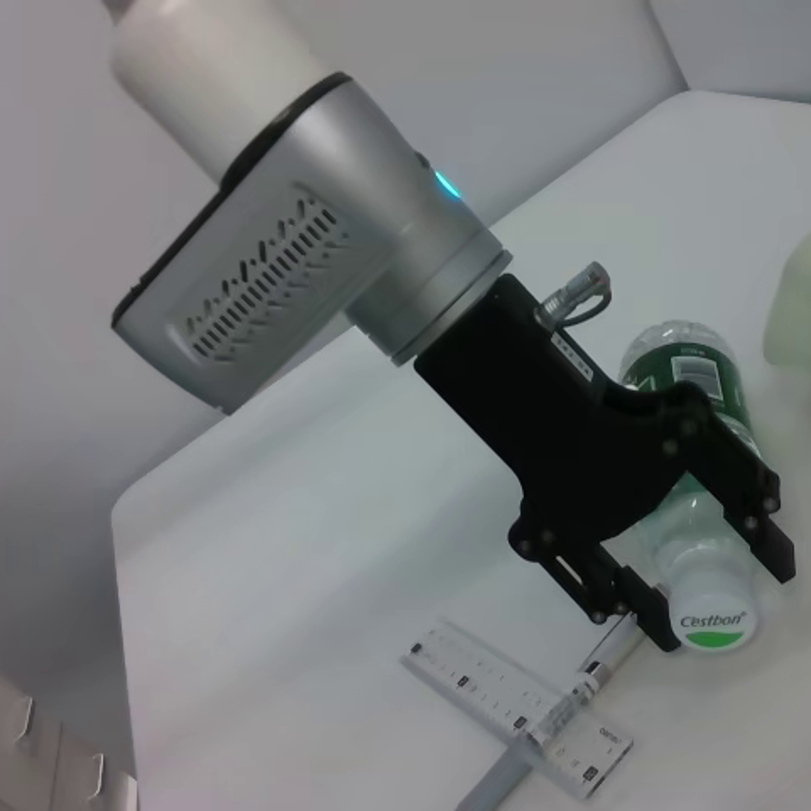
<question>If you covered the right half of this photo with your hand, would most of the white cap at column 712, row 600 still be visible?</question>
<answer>No.</answer>
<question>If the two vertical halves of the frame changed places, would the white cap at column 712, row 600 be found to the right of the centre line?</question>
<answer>No.</answer>
